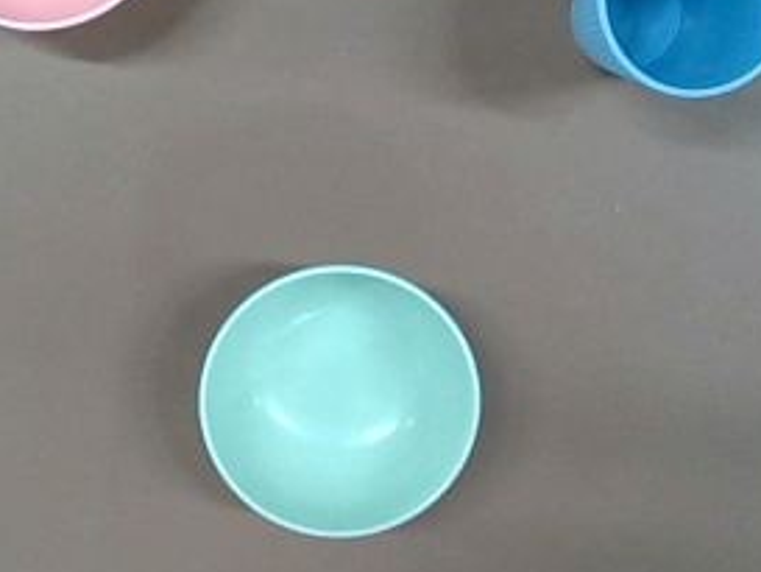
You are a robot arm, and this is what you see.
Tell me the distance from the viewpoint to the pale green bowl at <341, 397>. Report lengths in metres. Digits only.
0.573
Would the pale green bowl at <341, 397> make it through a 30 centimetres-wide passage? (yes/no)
Yes
